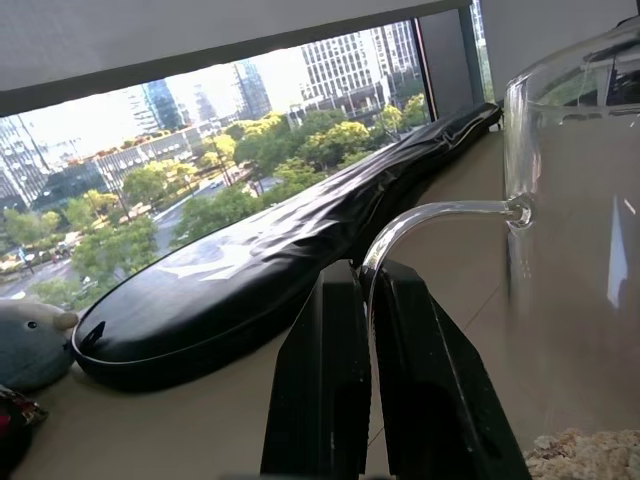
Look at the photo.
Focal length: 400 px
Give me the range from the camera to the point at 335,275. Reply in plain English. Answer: Its depth is about 8.2 cm.
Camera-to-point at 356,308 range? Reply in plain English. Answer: Roughly 7.2 cm.
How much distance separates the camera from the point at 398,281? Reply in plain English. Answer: Looks like 8.0 cm.
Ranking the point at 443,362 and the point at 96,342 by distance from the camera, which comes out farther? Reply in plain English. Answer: The point at 96,342 sits farther back.
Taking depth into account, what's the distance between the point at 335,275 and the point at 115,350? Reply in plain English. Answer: That's roughly 27.1 cm.
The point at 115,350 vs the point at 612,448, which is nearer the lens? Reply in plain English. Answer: The point at 612,448 is nearer.
